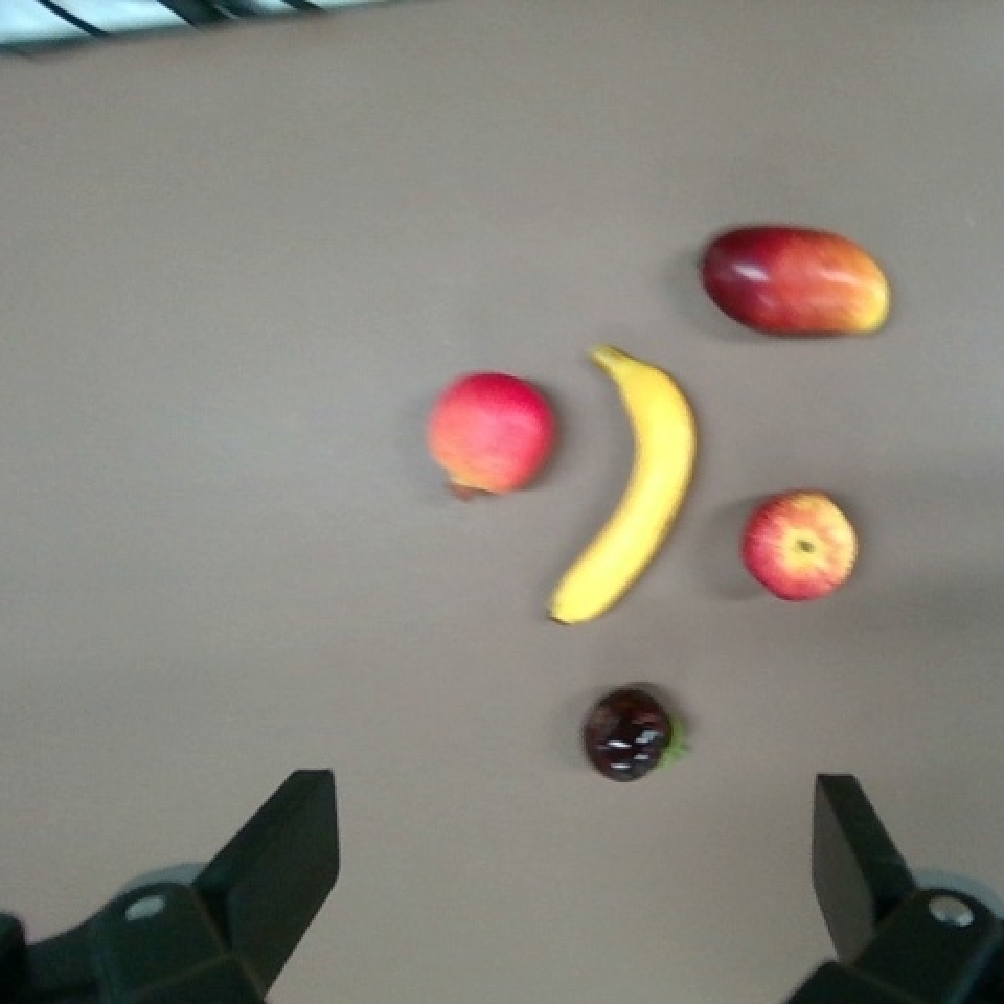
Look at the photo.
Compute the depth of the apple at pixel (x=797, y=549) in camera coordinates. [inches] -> 19.8 inches
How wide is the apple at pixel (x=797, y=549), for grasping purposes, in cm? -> 7.0 centimeters
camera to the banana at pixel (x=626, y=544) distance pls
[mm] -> 535 millimeters
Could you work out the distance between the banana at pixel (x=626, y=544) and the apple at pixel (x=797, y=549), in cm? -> 11.1 centimeters
